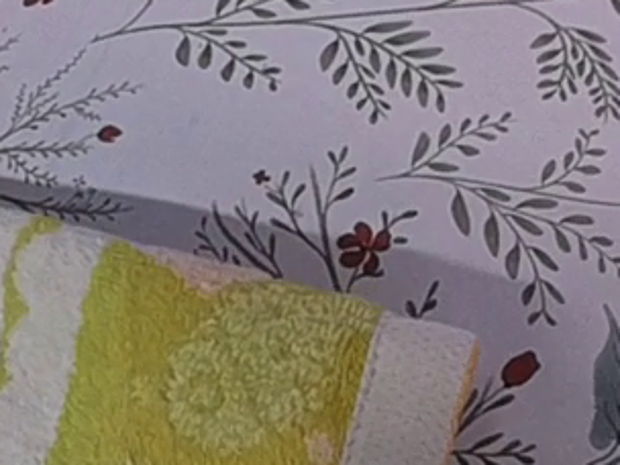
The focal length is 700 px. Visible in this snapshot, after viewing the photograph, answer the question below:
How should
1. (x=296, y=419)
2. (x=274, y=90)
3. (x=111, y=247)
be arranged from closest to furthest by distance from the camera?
(x=296, y=419) → (x=111, y=247) → (x=274, y=90)

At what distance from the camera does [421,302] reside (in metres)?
0.16

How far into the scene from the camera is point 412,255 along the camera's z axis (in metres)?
0.17

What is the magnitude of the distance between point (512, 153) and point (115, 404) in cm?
11.6

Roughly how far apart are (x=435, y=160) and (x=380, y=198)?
0.02 meters

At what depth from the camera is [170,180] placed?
184mm

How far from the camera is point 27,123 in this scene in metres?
0.20

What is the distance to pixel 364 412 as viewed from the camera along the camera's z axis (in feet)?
0.46

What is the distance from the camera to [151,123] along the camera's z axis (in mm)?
190

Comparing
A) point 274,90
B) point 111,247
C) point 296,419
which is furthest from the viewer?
point 274,90

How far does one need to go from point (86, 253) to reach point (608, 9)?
15.7 cm

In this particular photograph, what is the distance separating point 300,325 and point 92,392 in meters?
0.05

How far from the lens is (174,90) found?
0.19 meters

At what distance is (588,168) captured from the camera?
0.17 metres

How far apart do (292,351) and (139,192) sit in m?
0.07

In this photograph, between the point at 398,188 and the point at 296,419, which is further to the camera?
the point at 398,188

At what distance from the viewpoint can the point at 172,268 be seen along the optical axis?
0.16 meters

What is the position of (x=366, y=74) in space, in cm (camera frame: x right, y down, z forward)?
(1.5, -4.3, 18.5)

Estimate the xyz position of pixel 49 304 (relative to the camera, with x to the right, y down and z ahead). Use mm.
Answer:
(-65, 18, 165)

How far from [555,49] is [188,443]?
0.14 meters

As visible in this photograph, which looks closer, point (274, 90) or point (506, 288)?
point (506, 288)

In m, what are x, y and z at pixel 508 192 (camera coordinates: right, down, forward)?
(0.049, -0.010, 0.168)
